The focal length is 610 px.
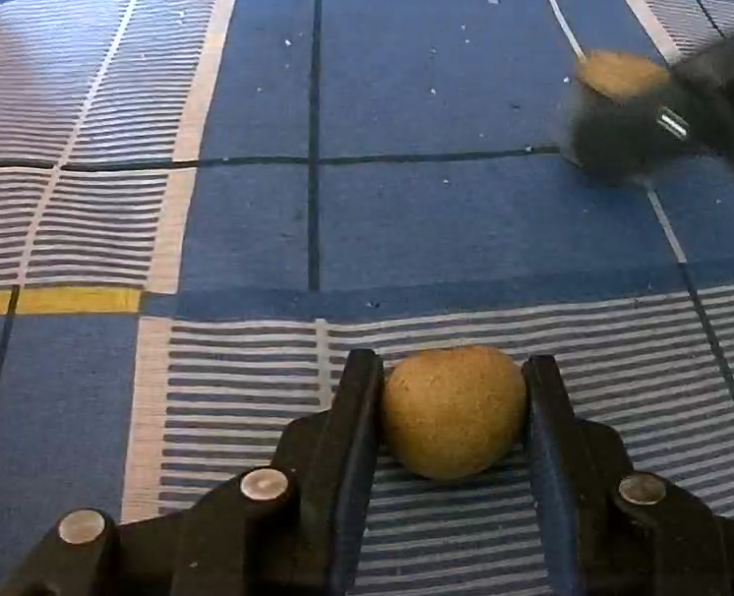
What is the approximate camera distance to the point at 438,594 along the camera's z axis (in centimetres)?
10.2

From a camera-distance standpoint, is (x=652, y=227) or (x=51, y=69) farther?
(x=51, y=69)

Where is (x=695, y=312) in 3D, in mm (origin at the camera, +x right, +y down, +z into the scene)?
(81, 6, 136)

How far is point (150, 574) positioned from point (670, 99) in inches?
4.90

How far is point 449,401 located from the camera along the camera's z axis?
107 mm

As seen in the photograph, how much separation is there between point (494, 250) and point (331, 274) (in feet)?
0.134

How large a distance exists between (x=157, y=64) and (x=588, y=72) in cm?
14.2

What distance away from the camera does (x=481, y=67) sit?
0.627 ft

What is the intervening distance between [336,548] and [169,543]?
0.024 m

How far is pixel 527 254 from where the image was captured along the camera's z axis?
0.147 m

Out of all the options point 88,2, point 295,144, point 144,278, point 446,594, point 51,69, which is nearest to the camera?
point 446,594

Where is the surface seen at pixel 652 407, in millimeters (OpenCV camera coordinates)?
(62, 26, 122)

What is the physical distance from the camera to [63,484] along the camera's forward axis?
112mm

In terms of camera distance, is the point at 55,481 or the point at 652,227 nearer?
the point at 55,481

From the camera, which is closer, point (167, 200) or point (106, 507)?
point (106, 507)

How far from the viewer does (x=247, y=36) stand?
0.199 m

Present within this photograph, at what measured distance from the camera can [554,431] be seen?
0.094 metres

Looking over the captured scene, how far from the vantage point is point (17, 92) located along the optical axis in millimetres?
182

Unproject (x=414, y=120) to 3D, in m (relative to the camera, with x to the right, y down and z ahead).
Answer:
(0.014, -0.053, 0.175)

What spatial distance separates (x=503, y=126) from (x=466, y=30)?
0.054 m

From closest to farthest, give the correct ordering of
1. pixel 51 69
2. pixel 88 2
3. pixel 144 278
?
pixel 144 278 → pixel 51 69 → pixel 88 2

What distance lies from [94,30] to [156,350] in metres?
0.147

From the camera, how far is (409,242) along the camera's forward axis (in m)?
0.150
